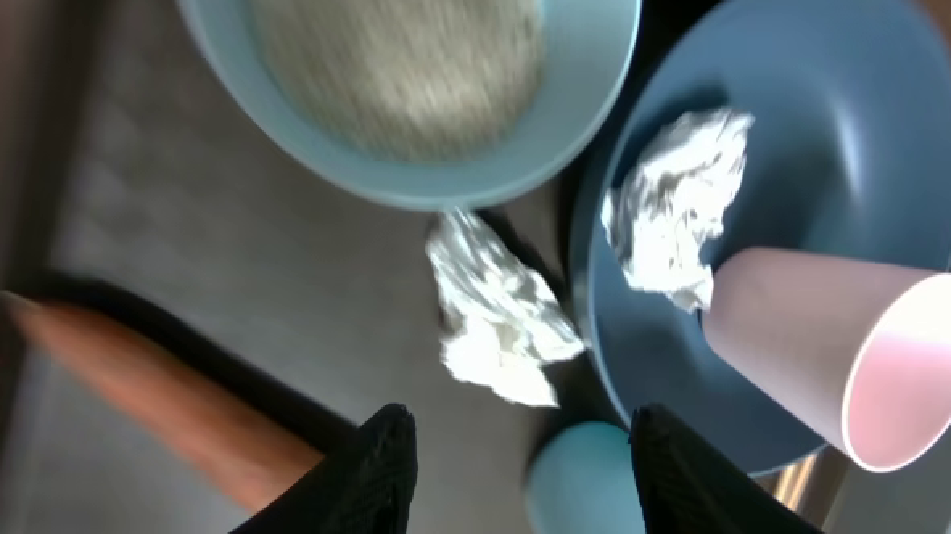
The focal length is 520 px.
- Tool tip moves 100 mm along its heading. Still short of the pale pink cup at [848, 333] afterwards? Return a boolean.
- False
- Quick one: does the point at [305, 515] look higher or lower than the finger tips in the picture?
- The point at [305, 515] is lower in the picture.
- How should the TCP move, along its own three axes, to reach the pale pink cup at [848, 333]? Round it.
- It's 0.11 m right, 0.03 m down and 0.07 m forward.
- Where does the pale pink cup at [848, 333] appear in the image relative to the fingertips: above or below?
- In the image, the pale pink cup at [848, 333] is above the fingertips.
